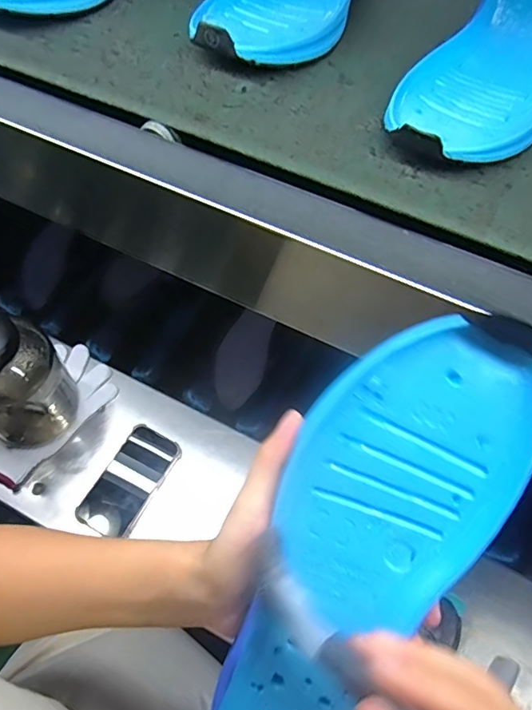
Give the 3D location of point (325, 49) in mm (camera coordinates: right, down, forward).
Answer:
(44, -238, 413)

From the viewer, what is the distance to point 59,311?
79.0cm

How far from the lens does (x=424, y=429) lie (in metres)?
0.239

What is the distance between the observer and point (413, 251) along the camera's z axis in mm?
322

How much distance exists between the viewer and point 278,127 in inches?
14.96

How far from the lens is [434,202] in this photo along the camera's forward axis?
35.1cm

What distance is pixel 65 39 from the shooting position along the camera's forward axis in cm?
42.1

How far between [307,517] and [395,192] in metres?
0.230

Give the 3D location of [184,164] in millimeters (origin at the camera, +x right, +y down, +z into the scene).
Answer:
(-58, -132, 355)

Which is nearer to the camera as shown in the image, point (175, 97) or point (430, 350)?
point (430, 350)

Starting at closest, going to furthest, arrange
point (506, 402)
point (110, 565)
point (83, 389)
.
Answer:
point (506, 402)
point (110, 565)
point (83, 389)

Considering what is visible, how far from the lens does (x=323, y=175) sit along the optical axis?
361mm

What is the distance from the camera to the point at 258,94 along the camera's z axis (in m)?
0.399

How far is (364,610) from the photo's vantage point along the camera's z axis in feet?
0.789

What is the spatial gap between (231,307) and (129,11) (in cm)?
39.2

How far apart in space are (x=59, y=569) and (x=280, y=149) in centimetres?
31.4

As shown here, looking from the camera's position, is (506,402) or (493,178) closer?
(506,402)

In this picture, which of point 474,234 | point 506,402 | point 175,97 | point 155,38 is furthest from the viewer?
point 155,38

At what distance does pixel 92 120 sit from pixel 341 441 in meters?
0.301

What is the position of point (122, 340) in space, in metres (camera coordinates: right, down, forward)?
(-0.231, -0.021, 0.778)

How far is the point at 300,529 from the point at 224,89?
1.091 ft

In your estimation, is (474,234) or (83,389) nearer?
(474,234)

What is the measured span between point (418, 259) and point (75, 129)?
258 mm
